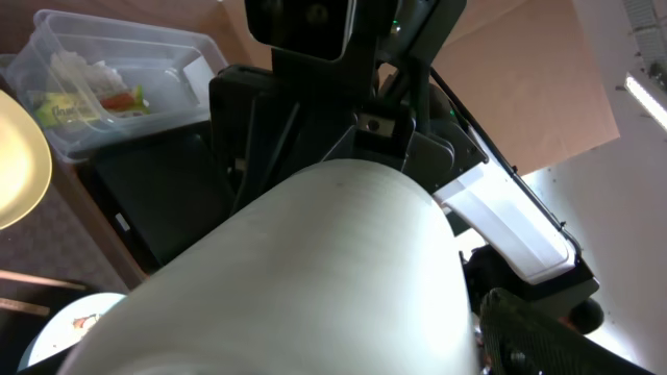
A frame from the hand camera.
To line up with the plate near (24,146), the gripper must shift left.
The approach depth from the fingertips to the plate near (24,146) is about 27.4 centimeters.
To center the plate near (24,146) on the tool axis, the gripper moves 33.8 centimeters to the left and 4.7 centimeters down.
